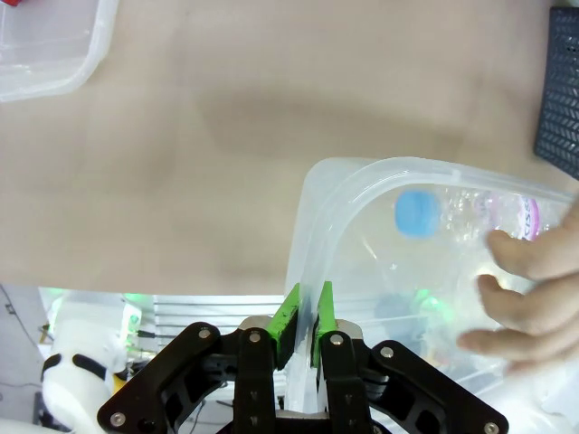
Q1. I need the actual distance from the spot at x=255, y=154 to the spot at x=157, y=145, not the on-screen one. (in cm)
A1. Estimated: 10.6 cm.

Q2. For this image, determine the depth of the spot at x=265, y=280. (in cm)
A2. 43.5 cm.

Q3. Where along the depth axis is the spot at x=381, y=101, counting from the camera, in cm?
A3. It's roughly 35.7 cm from the lens.

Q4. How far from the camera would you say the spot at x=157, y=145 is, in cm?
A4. About 32.0 cm.

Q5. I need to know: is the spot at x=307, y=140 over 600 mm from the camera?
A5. No.

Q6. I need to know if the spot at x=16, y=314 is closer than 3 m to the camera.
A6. Yes.

